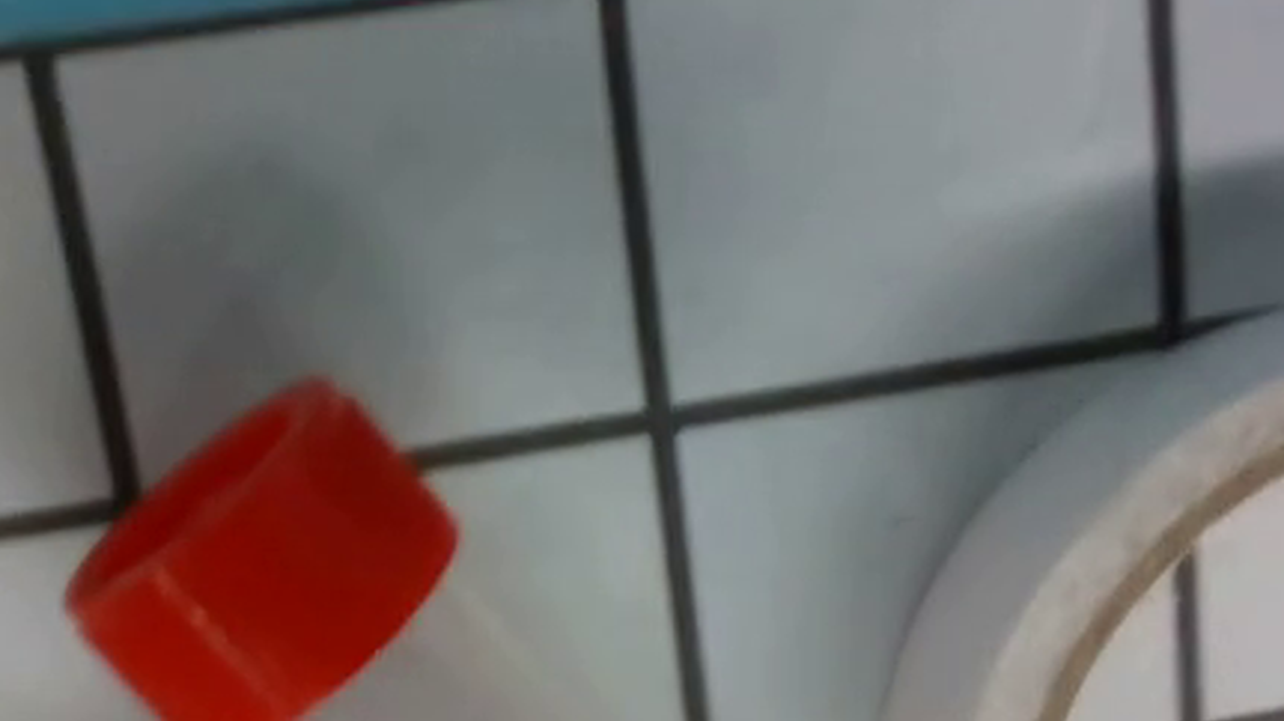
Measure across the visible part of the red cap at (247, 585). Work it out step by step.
Actual size ≈ 2.8 cm
Opposite edges: (133, 686), (397, 454)
Size in the image = sqrt((397 - 133)^2 + (686 - 454)^2) = 351 px
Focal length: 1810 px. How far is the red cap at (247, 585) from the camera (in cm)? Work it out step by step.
Distance from the camera = focal length * actual size / size in the image = 1810 * 2.8 / 351 = 14.4 cm
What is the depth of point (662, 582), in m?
0.177
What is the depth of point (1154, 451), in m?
0.154
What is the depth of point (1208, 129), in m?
0.174
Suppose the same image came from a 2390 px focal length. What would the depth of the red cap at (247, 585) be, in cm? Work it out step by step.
Distance from the camera = focal length * actual size / size in the image = 2390 * 2.8 / 351 = 19.1 cm
